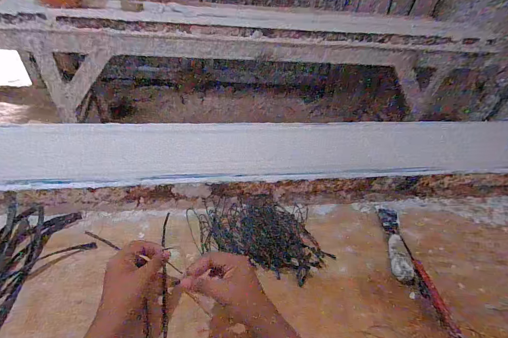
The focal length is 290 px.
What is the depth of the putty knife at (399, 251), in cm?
53.4
